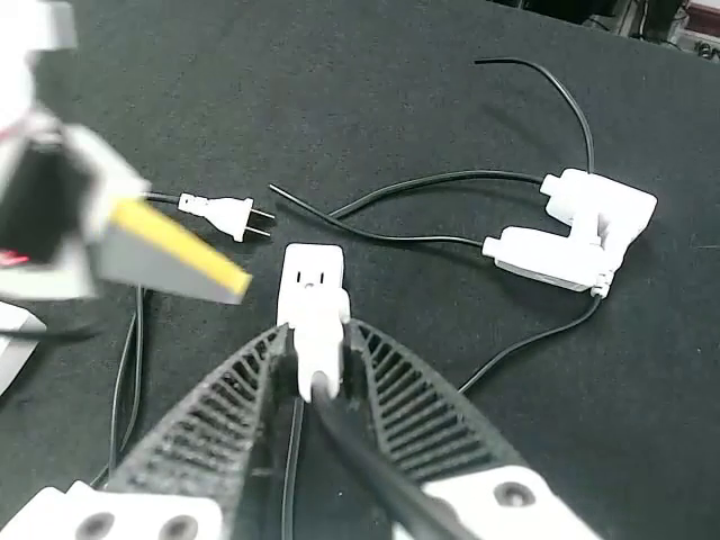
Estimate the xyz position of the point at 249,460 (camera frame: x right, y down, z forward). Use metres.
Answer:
(-0.018, 0.033, 0.086)

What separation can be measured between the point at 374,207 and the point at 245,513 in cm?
23.4

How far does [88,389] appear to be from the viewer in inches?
9.81

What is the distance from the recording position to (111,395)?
248mm

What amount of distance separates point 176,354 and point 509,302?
0.173 m

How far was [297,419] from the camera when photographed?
9.44 inches

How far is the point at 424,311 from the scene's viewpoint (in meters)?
0.266

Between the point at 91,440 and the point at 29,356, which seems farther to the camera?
the point at 29,356

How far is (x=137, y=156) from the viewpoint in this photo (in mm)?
323

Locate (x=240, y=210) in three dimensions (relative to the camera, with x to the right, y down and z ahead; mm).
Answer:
(-63, -29, 282)

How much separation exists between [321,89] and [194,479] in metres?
0.310

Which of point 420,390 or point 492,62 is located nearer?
point 420,390

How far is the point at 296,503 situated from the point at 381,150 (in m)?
0.206

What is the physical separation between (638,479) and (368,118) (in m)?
0.248

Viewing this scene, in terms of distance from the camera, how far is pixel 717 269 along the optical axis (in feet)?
0.899

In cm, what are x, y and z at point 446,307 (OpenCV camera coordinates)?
(4.8, 2.3, 26.7)

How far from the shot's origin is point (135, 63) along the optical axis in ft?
1.204

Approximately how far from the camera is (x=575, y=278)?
250mm

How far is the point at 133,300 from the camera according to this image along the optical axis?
0.273m

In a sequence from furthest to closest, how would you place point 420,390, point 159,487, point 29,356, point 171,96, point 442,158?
1. point 171,96
2. point 442,158
3. point 29,356
4. point 420,390
5. point 159,487

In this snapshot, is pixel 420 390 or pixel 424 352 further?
pixel 424 352

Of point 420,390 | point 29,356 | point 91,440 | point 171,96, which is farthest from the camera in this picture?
point 171,96

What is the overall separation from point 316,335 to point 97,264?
0.072 metres
